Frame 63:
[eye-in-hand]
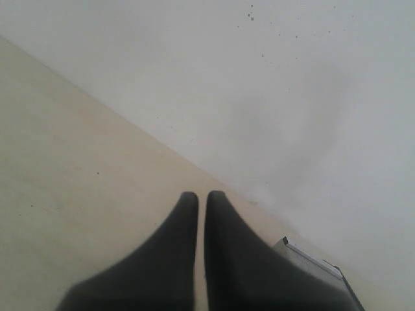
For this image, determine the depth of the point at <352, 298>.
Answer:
25.6 in.
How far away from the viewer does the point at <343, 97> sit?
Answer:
25.1 in.
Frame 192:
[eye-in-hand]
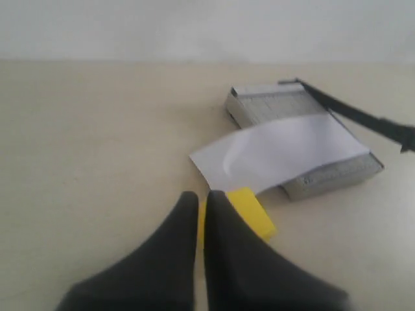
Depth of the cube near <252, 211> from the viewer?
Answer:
13.7 in.
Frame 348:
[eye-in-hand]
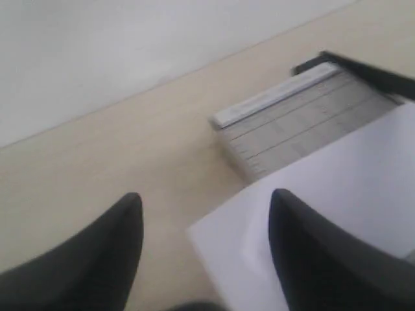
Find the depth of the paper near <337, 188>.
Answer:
11.3 in.
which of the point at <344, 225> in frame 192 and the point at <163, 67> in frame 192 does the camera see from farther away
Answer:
The point at <163, 67> in frame 192.
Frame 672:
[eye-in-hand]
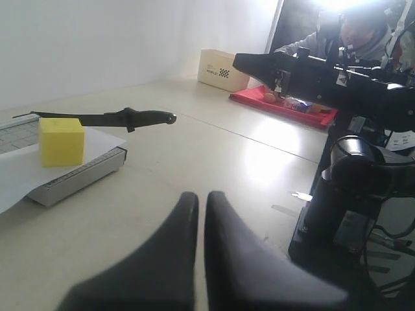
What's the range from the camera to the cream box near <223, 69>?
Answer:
54.0 in.
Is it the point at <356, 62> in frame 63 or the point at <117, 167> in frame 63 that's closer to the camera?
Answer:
The point at <117, 167> in frame 63.
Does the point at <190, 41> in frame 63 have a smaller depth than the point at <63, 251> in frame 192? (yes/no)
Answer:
No.
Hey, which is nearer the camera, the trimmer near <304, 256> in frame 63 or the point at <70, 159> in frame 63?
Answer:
The point at <70, 159> in frame 63.
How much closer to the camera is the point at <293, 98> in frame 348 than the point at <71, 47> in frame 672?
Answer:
19.4 in.
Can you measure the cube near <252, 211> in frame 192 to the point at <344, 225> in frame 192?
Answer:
7.1 in.
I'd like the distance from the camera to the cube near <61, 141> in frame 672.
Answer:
19.6 in.
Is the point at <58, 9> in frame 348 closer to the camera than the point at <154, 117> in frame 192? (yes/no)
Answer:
Yes.
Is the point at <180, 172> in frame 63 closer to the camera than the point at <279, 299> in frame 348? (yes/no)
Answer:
No.
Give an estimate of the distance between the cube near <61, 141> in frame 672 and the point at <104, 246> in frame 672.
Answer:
7.1 in.
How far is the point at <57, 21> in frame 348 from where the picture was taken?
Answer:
13.5 in.
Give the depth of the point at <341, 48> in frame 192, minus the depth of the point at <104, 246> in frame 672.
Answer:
15.6 in.
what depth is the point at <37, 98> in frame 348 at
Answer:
15.5 in.
